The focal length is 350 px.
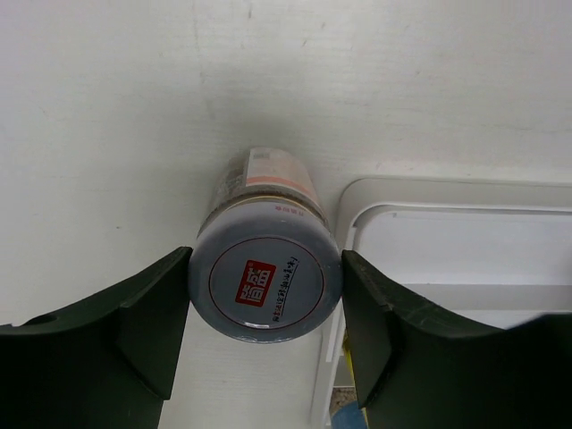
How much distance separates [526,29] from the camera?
0.209 metres

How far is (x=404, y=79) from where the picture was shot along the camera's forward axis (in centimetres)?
21.9

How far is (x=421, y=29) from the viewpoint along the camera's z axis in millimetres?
207

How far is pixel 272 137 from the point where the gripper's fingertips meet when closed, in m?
0.108

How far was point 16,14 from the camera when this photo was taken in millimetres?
196

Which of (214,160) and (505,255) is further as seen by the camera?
(505,255)

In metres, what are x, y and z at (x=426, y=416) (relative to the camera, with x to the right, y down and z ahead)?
(0.028, 0.038, 0.066)

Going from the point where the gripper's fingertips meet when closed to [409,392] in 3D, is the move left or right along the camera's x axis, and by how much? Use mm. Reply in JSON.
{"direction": "right", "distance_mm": 31}

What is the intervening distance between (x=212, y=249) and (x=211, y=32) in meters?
0.144

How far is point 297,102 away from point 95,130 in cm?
13.2

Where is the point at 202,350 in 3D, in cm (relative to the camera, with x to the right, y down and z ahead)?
(-6.9, 11.9, 31.3)

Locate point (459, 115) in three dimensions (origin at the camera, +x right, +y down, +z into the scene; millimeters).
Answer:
(120, -68, 230)

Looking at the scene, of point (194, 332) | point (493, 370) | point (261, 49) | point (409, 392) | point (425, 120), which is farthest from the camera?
point (194, 332)

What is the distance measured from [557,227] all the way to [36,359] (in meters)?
0.325

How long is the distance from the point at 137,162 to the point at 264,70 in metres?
0.104

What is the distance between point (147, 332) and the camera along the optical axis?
0.322 ft

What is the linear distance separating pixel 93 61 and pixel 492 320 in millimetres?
362

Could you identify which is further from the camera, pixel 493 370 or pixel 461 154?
pixel 461 154

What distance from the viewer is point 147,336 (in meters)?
0.098

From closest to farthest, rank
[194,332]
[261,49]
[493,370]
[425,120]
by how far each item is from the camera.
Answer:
[493,370]
[261,49]
[425,120]
[194,332]

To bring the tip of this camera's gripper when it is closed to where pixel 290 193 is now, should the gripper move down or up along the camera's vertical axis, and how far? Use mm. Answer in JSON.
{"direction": "up", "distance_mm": 27}

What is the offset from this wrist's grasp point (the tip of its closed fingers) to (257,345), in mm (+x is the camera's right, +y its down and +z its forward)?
(-14, 97, 163)

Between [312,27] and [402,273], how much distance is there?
0.188m

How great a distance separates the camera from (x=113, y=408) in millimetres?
81

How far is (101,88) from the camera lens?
0.704ft

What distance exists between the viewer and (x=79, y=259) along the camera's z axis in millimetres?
267

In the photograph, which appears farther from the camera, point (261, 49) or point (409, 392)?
point (261, 49)
